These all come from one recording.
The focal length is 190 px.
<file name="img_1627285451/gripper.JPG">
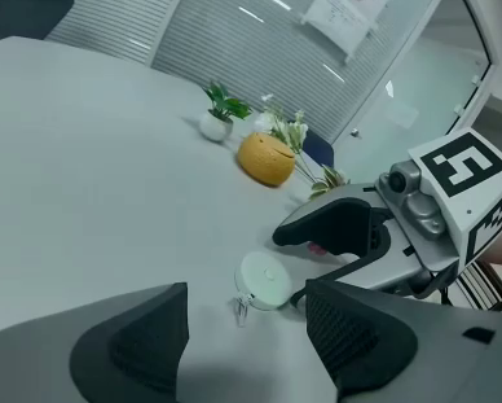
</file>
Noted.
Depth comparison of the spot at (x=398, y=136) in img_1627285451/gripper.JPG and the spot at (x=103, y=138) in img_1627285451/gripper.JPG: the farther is the spot at (x=398, y=136) in img_1627285451/gripper.JPG.
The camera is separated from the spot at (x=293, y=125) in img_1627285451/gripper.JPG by 449 mm.
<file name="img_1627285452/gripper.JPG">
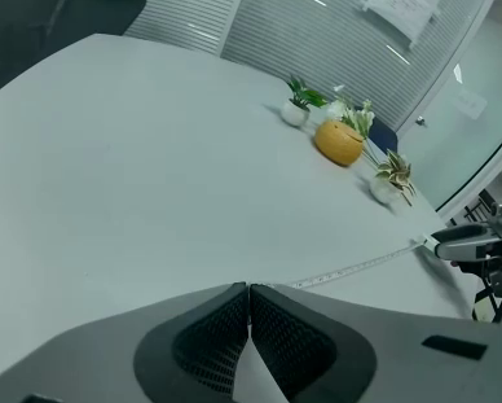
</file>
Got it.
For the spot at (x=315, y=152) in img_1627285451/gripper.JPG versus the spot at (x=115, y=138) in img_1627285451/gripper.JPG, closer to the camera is the spot at (x=115, y=138) in img_1627285451/gripper.JPG.
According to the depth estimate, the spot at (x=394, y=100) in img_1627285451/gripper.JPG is 1463 mm from the camera.
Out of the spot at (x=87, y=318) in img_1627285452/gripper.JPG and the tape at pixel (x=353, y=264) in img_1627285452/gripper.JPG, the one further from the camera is the tape at pixel (x=353, y=264) in img_1627285452/gripper.JPG.
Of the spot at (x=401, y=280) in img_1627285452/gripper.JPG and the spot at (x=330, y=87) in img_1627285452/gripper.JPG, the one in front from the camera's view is the spot at (x=401, y=280) in img_1627285452/gripper.JPG.
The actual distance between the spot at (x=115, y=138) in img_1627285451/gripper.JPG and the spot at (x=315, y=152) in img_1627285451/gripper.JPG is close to 793 mm.
